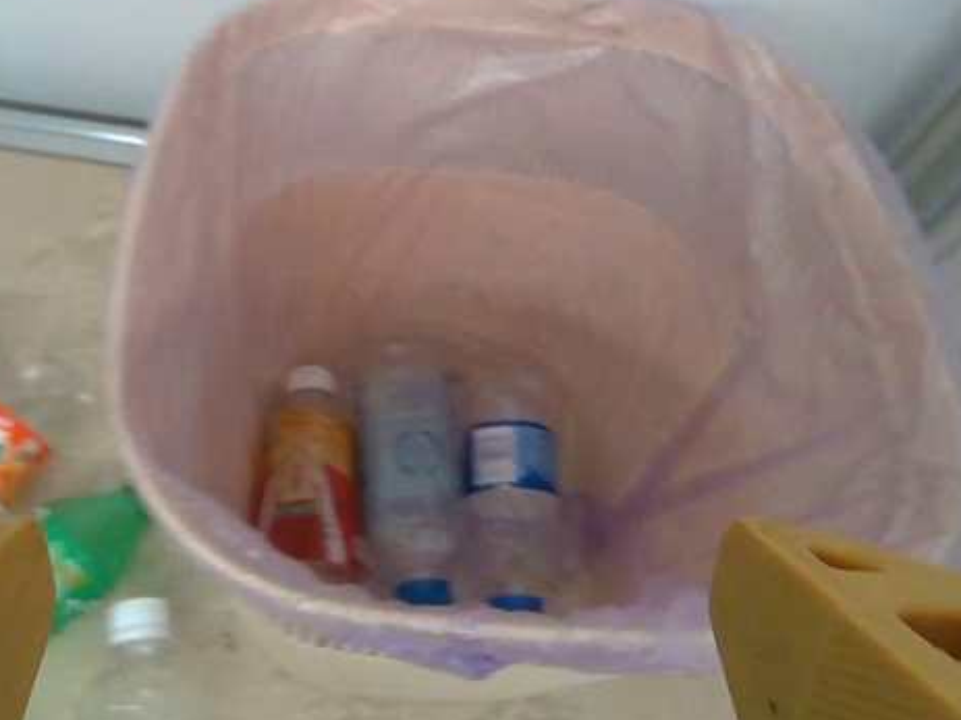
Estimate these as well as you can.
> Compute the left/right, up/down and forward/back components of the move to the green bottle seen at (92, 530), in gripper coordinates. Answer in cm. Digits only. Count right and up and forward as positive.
-15.5, -25.2, 25.3
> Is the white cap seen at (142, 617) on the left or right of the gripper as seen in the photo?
left
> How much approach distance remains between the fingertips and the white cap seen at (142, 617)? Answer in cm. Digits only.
22.3
